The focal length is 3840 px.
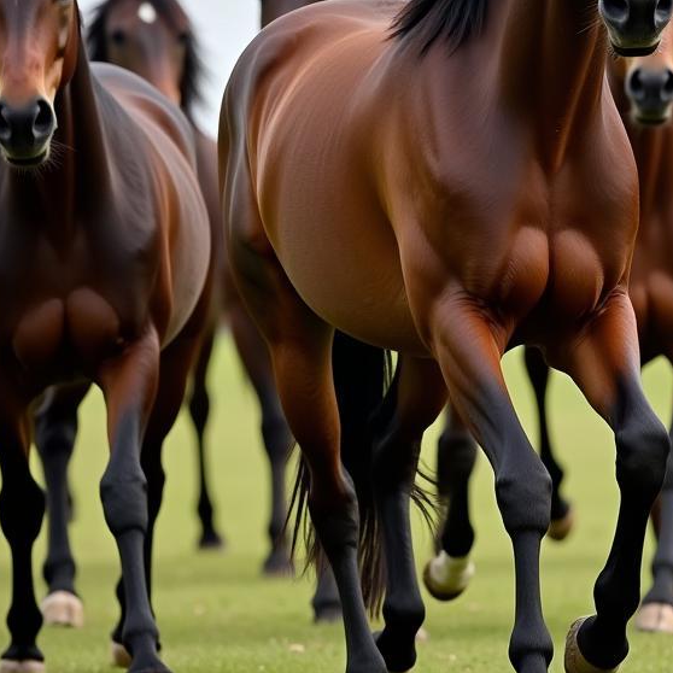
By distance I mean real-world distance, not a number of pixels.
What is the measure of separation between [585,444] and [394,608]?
4048 centimetres

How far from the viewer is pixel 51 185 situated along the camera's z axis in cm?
1568

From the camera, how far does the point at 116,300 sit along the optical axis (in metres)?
15.7

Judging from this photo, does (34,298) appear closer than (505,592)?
Yes

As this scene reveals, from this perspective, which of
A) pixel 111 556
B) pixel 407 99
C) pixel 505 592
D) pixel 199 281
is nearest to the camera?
pixel 407 99

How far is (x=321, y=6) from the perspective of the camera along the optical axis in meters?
16.8

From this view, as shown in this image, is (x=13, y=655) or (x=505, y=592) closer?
(x=13, y=655)

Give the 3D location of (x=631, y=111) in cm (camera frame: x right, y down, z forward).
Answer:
(134, -102, 1739)

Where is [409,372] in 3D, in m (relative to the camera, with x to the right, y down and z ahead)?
(0.28, 0.14, 14.66)

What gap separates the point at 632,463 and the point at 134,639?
403cm

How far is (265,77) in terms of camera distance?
16176mm

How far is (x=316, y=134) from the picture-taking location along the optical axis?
1412 centimetres

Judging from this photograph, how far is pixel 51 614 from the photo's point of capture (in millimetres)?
20875

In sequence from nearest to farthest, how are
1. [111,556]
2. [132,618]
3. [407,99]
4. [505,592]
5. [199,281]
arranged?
[407,99] → [132,618] → [199,281] → [505,592] → [111,556]

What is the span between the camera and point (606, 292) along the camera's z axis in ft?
39.8

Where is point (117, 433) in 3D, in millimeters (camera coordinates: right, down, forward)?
(-875, 388, 15394)

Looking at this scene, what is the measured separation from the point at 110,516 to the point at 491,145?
3848 millimetres

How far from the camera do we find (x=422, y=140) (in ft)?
40.4

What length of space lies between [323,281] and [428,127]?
63.7 inches

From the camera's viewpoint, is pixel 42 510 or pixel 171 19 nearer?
pixel 42 510

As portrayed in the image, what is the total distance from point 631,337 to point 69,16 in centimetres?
375

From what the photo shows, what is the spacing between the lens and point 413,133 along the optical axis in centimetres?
1246

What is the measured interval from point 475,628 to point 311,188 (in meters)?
5.92
